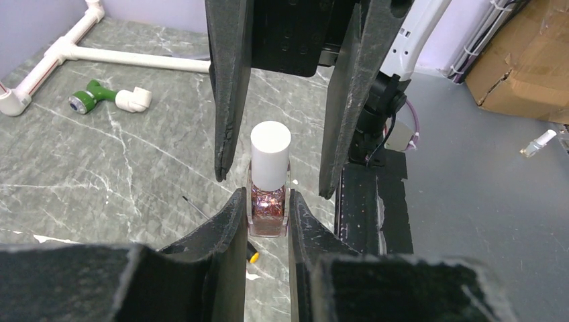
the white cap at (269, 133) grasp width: 1.4 centimeters
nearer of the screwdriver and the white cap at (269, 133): The white cap
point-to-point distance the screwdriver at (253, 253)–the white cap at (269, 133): 32.7 centimeters
